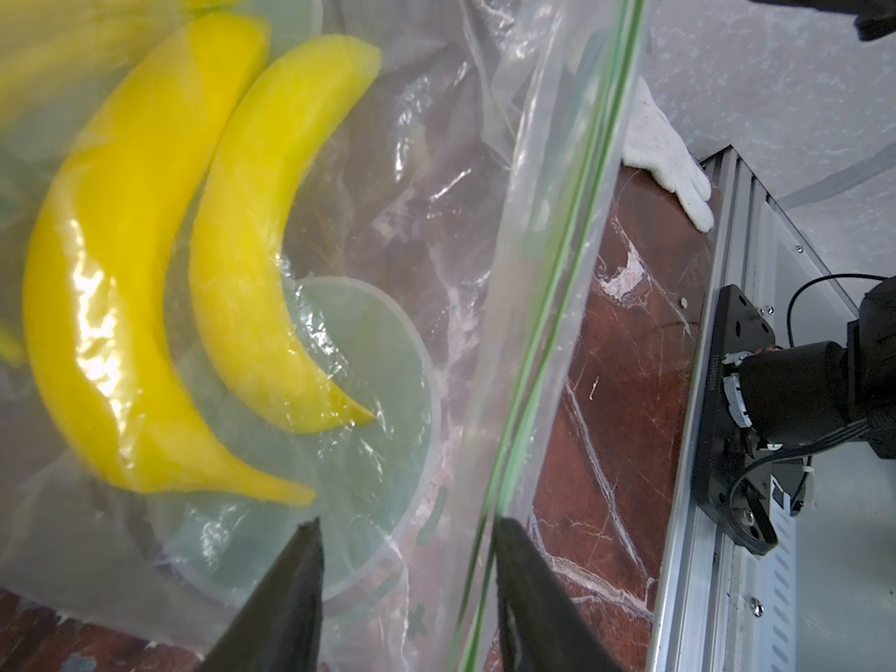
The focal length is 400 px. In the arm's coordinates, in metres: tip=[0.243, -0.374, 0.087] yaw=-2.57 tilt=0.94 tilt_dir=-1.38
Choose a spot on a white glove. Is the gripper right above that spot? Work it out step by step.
White glove: pixel (655, 150)
Going straight down, the gripper lands at: (323, 517)
Gap right in the picture ~ 0.272 m
Gap up in the picture ~ 0.269 m
Picture right, in the arm's axes = (cos(yaw), sin(yaw)) = (cos(-2.57), sin(-2.57)) = (-0.841, -0.541)
Picture up, in the arm's axes = (-sin(yaw), cos(yaw)) = (0.541, -0.841)
Move = gap right * picture right + gap up * picture up = 0.272 * (-0.841, -0.541) + 0.269 * (0.541, -0.841) = (-0.083, -0.373) m
New position = tip + move = (0.243, -0.374) + (-0.083, -0.373) = (0.160, -0.747) m
Distance to move = sqrt((-0.083)**2 + (-0.373)**2) = 0.382 m
Lined up (within 0.02 m)? 0.382 >= 0.02, so no
